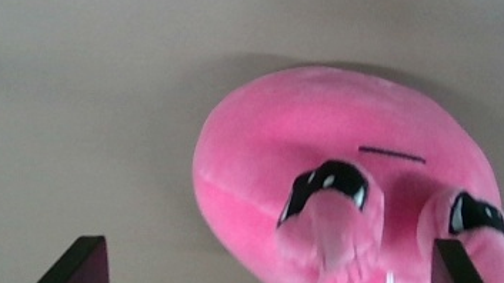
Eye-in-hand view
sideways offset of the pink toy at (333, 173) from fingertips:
Right: 23 mm
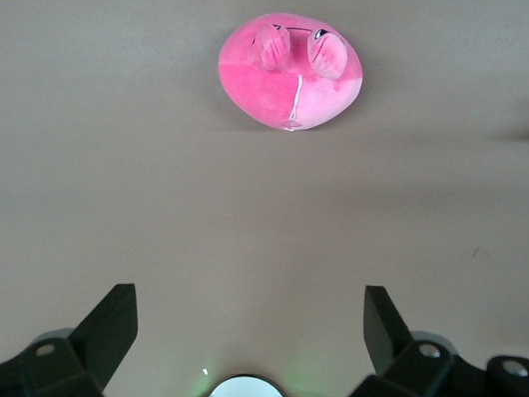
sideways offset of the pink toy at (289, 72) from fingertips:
Right: 27 mm
